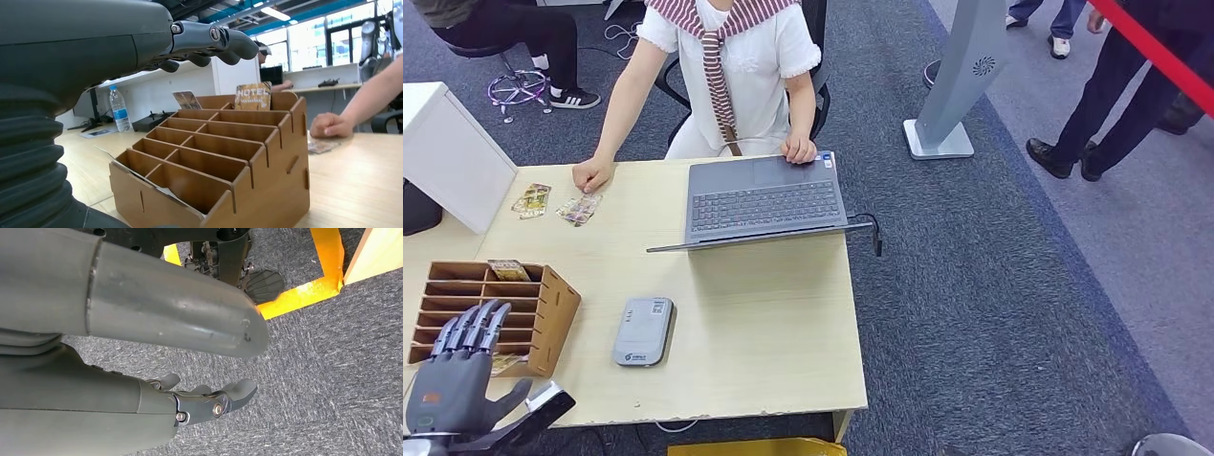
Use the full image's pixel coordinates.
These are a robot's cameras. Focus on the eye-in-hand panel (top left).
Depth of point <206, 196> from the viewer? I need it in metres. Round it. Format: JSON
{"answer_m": 0.16}

